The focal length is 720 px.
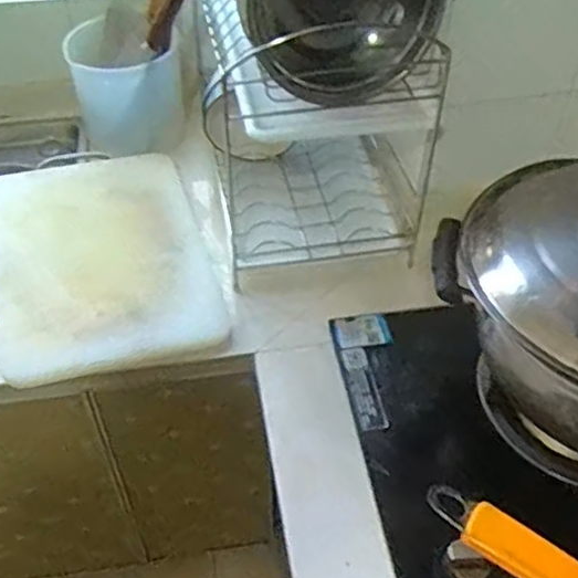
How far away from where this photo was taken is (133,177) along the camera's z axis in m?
1.036

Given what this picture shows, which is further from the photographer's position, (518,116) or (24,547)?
(24,547)

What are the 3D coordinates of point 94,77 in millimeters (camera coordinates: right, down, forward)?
(-275, -298, 992)

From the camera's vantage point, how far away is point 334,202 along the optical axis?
972 mm

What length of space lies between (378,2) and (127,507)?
2.789 ft

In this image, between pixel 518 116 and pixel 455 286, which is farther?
pixel 518 116

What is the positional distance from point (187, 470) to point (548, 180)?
2.265 ft

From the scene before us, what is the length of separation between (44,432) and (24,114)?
0.554 meters

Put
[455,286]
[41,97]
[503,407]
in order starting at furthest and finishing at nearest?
[41,97] → [503,407] → [455,286]

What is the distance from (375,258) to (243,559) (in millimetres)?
743

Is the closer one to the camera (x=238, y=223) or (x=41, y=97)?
(x=238, y=223)

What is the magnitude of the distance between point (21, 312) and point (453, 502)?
550mm

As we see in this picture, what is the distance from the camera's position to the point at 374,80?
0.747 meters

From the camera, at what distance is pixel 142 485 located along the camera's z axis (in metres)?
1.128

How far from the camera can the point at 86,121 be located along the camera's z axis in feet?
3.647

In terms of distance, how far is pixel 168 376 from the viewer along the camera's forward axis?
2.896 ft

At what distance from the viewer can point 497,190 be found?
742 mm

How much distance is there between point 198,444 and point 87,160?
18.07 inches

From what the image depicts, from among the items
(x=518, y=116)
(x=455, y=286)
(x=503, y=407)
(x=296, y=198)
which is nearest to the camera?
(x=455, y=286)

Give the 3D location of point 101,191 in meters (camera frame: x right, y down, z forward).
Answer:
(-0.267, -0.138, 1.009)

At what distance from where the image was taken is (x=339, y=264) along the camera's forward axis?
931 mm

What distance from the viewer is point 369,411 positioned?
0.792 meters

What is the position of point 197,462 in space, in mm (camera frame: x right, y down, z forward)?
(-140, 263, 1106)
